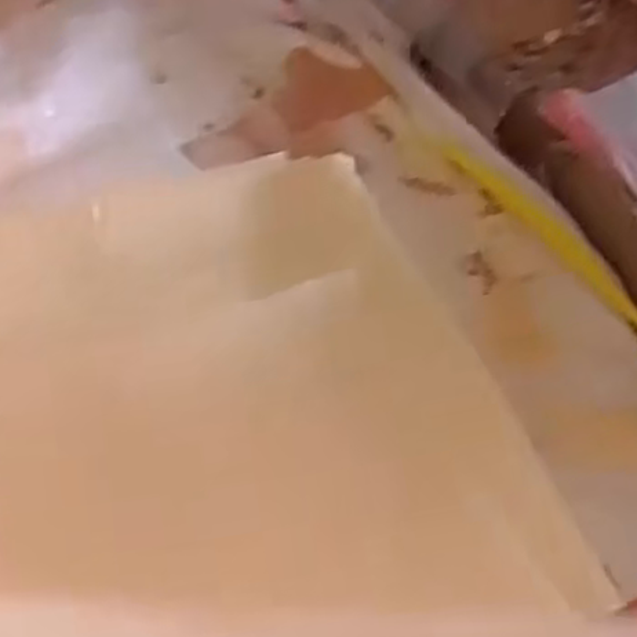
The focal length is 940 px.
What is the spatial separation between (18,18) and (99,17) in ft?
0.219

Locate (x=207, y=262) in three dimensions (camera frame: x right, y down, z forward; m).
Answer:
(-0.075, -0.036, 0.627)

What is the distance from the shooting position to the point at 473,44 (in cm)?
83.3

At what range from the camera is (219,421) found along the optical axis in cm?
54.6

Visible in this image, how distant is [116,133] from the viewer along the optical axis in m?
0.714

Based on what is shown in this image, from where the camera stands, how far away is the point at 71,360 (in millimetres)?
556

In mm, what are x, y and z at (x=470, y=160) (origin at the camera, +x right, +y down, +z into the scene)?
(112, -118, 749)

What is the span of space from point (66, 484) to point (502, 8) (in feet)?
1.858

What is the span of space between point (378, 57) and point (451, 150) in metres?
0.108

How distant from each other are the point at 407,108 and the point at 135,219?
0.836 feet

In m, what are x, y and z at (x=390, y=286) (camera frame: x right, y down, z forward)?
(0.044, -0.019, 0.609)

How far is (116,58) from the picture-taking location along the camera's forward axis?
761 millimetres

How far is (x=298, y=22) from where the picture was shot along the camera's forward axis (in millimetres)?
850

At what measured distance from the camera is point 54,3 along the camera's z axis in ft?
2.588

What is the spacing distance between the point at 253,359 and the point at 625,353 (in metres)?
0.233

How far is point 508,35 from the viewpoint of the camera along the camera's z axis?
83.0 centimetres

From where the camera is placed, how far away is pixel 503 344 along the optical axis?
2.117 feet
